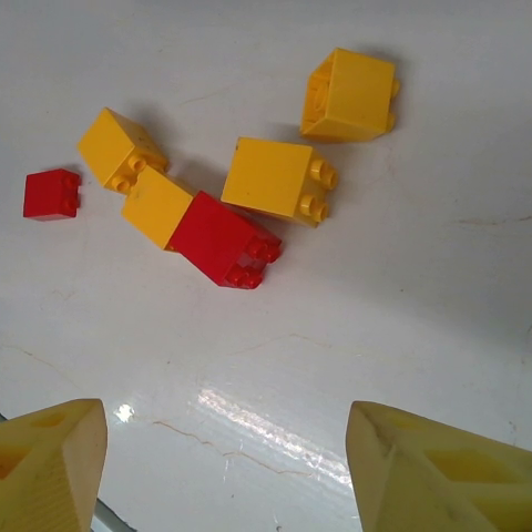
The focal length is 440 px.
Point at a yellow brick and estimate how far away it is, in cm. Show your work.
Location: (153, 206)
Endpoints: (140, 231), (169, 180)
Size in the image = sqrt((169 - 140)^2 + (231 - 180)^2) = 59 px
Real size ≈ 3.1 cm
Depth = focal length * real size / size in the image = 440 * 3.1 / 59 = 23.1 cm
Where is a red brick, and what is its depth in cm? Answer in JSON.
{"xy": [217, 237], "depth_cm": 20.6}
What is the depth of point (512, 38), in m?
0.179
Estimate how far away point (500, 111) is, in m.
0.179
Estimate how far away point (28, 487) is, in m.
0.060
